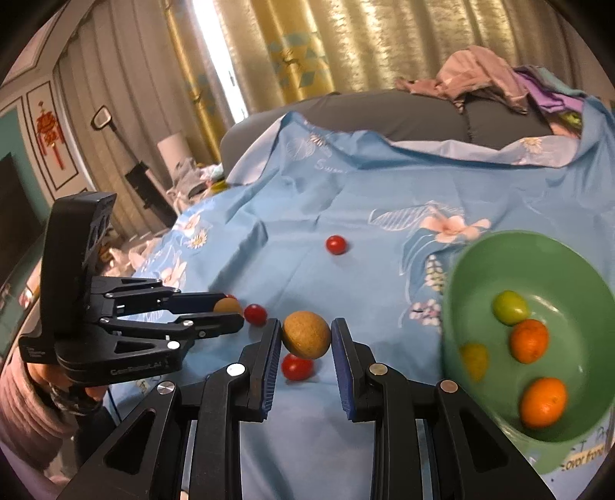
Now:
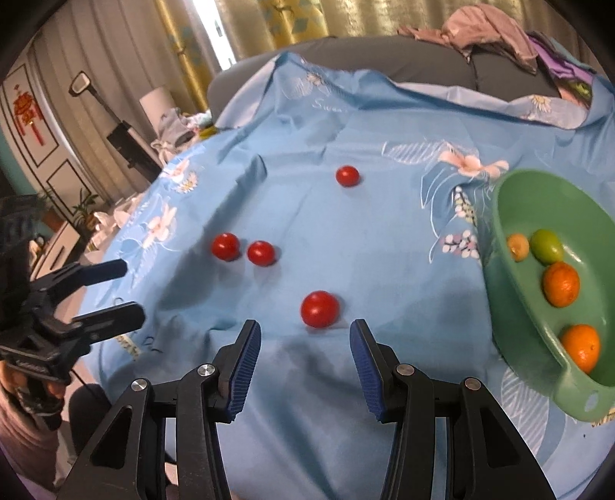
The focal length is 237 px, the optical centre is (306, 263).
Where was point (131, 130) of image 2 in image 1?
[148, 171]
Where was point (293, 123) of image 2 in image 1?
[295, 186]
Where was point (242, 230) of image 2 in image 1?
[242, 292]
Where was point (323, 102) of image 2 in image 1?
[324, 163]
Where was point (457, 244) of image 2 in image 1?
[422, 312]
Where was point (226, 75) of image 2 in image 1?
[238, 130]
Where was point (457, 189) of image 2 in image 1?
[431, 257]
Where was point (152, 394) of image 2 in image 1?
on the gripper
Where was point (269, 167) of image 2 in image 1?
[270, 232]
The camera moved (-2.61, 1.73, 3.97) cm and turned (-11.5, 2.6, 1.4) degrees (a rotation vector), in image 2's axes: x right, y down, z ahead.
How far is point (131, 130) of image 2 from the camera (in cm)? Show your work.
Match in image 1: (148, 171)
Lens distortion: too large to triangulate
Depth ~ 90.0 cm
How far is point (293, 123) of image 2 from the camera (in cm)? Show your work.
Match in image 1: (295, 186)
Lens distortion: too large to triangulate
Depth ~ 42.2 cm
